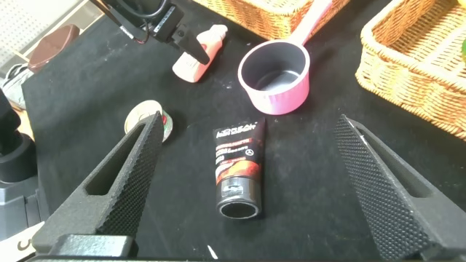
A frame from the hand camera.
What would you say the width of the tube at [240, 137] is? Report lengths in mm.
51 millimetres
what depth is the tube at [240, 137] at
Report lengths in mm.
300 millimetres
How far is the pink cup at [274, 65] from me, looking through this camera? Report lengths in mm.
344 millimetres
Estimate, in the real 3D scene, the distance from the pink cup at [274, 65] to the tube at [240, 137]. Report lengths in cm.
12.4 centimetres
